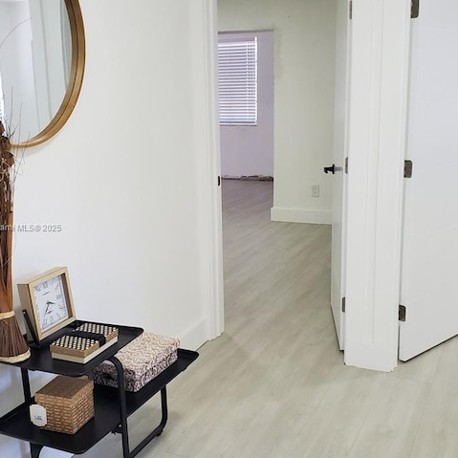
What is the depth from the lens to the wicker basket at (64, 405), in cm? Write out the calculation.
Opposite edges: (33, 403), (94, 403)
Actual span across the line of sight ≈ 19.0 cm
Apparent span = 94 - 33 = 61 px
Focal length ≈ 580 px
Distance from the camera = focal length * actual span / apparent span = 580 * 19.0 / 61 = 180.7 cm
